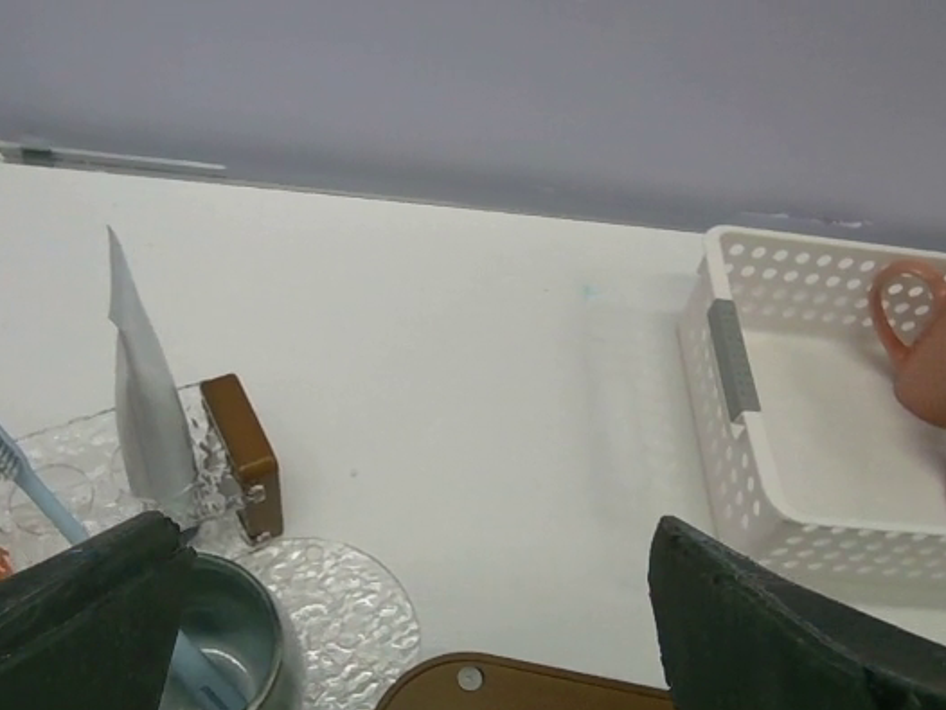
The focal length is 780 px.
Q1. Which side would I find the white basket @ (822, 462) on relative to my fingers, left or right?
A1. right

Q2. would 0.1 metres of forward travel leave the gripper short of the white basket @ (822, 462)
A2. yes

